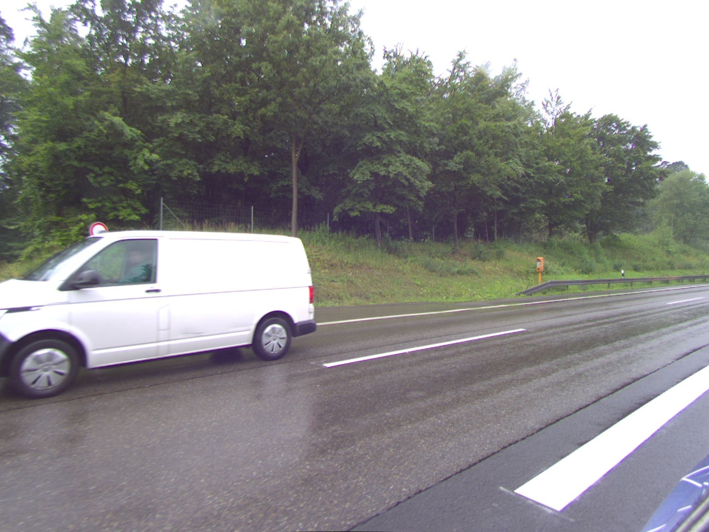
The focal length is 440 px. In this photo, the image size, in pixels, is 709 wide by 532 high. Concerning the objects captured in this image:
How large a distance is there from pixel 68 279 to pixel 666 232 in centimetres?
6873

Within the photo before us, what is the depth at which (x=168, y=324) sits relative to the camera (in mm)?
5767

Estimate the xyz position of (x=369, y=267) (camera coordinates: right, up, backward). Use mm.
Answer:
(672, -50, -20149)

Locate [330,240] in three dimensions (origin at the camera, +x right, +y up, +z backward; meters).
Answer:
(-1.31, 1.32, -23.44)

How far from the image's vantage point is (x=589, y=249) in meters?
40.4

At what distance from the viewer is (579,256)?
36716mm

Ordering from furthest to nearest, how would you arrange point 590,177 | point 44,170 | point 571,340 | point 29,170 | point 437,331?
point 590,177 → point 29,170 → point 44,170 → point 437,331 → point 571,340

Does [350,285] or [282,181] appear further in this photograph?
[282,181]

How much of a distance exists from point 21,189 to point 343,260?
14.4 meters

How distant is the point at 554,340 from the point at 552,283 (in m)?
17.3

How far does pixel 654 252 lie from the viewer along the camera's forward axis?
51426mm

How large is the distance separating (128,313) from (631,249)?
55897mm

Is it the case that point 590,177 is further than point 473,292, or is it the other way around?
point 590,177

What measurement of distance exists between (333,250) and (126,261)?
1458cm

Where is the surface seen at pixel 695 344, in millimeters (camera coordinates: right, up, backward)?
(6335, -1405, -8387)

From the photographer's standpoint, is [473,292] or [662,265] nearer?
[473,292]

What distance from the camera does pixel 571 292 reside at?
83.1 ft

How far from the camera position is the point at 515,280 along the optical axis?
25884 millimetres

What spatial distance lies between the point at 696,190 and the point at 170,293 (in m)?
84.0

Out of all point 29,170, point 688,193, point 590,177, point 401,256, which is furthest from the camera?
point 688,193

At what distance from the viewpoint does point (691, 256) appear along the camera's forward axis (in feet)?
179

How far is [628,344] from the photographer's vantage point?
27.3 ft

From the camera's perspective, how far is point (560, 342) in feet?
27.7
